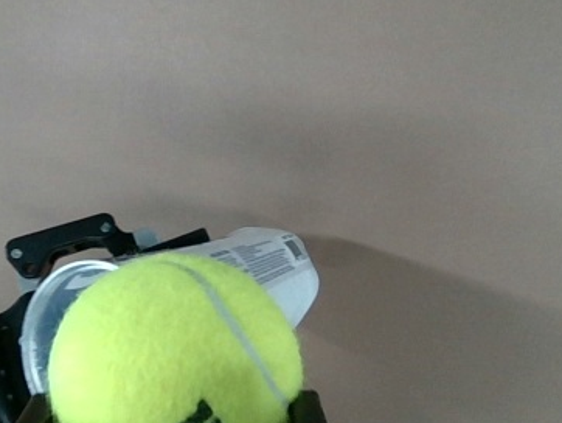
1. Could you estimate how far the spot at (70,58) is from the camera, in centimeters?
About 49.6cm from the camera.
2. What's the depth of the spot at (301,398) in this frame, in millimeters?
Roughly 152mm.
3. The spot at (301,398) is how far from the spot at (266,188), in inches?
It comes to 11.8in.
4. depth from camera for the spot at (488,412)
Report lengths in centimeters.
Approximately 40.8cm.
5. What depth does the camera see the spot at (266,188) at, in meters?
Around 0.445m.
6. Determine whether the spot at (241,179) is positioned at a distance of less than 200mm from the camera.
Nope
